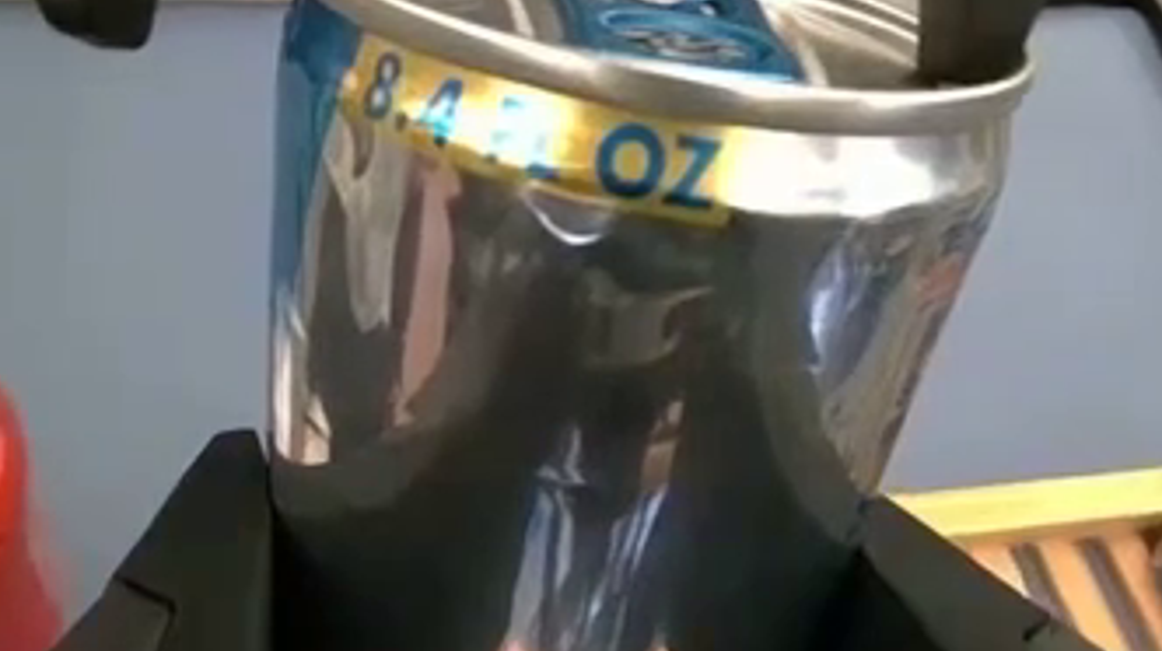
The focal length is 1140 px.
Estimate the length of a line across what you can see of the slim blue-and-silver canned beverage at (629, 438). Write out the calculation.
Actual span ≈ 4.7 cm
Opposite edges: (272, 422), (887, 450)
Span in pixels = √((887 - 272)² + (450 - 422)²) = 616 px
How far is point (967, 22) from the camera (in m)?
0.083
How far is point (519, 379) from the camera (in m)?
0.074
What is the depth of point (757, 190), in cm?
6.9
